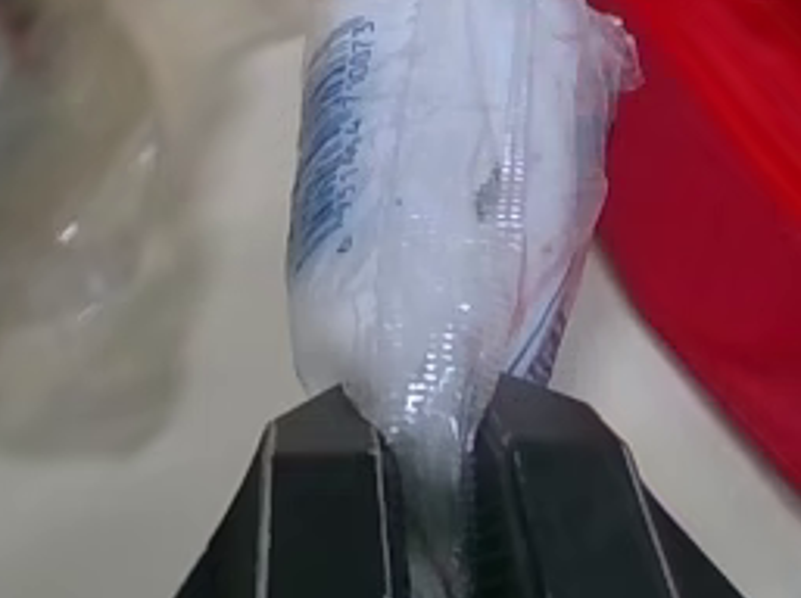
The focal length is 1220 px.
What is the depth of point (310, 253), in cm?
9.8
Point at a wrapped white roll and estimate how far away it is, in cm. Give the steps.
Pixel: (450, 166)
Opposite edges: (288, 281), (557, 349)
Size in the image = sqrt((557 - 288)**2 + (349 - 281)**2) = 277 px
True size ~ 2.4 cm
Distance from the camera = focal length * true size / size in the image = 1220 * 2.4 / 277 = 10.6 cm
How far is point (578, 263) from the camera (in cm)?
11.2
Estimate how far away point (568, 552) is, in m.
0.070
